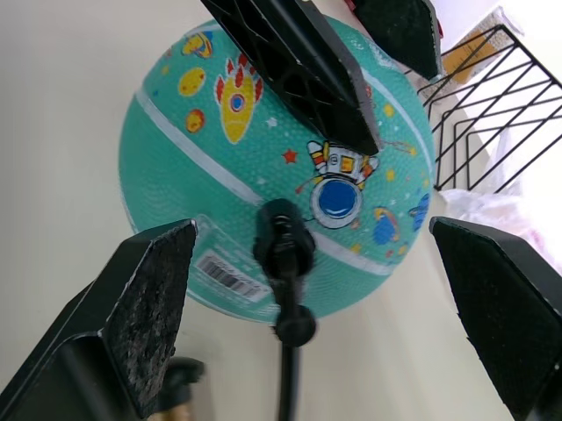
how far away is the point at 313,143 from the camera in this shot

124 mm

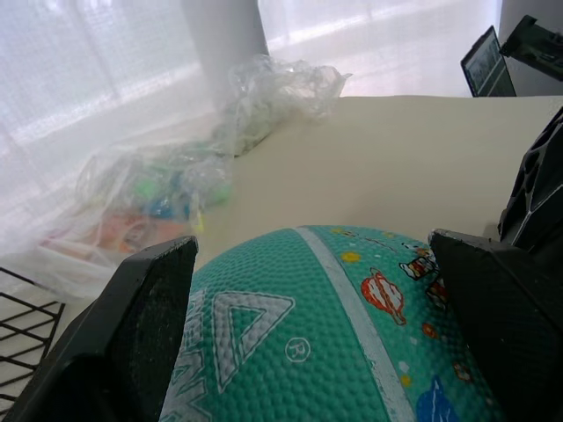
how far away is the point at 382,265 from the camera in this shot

99 mm

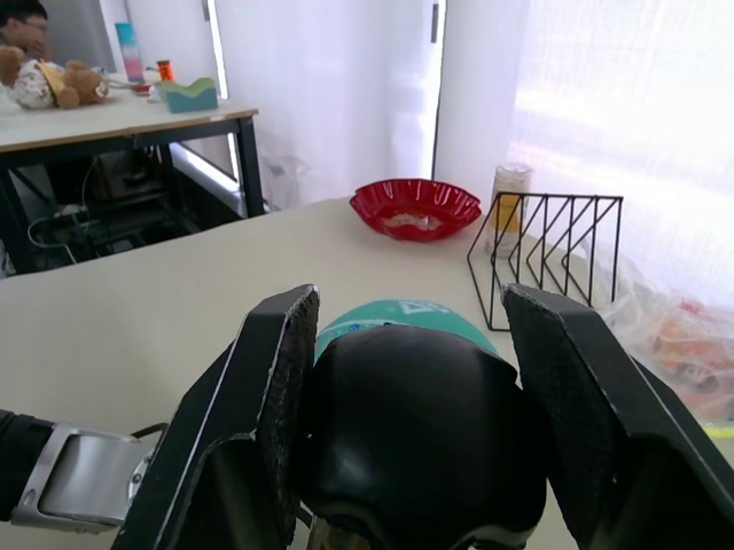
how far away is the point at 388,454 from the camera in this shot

66 mm

